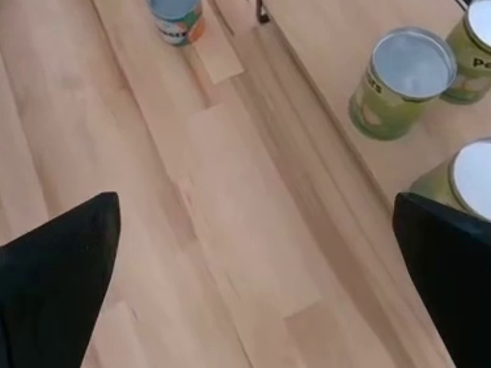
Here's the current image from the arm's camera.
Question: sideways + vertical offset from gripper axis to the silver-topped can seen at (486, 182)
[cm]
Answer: 18.4 right, then 8.8 down

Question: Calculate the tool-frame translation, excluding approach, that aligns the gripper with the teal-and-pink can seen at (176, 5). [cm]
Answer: 6.8 left, then 2.3 up

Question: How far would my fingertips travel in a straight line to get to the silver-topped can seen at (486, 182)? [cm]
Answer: 27.8

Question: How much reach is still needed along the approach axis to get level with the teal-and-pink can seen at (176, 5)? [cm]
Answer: 42.8

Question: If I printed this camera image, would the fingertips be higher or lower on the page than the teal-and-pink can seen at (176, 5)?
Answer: lower

